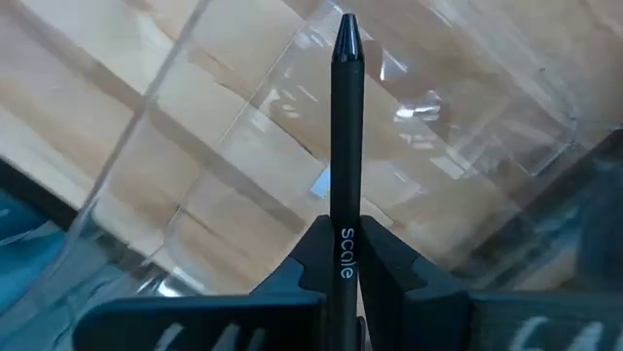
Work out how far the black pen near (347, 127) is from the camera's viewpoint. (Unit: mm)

~95 millimeters

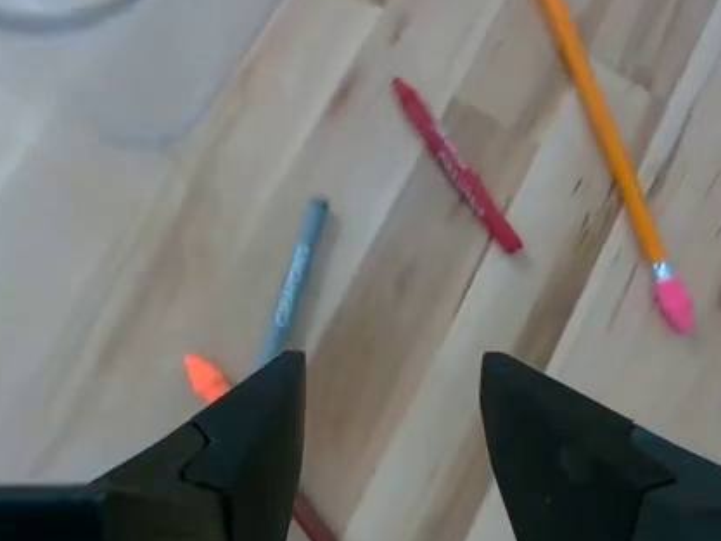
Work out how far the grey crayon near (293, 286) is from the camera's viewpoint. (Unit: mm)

~218 millimeters

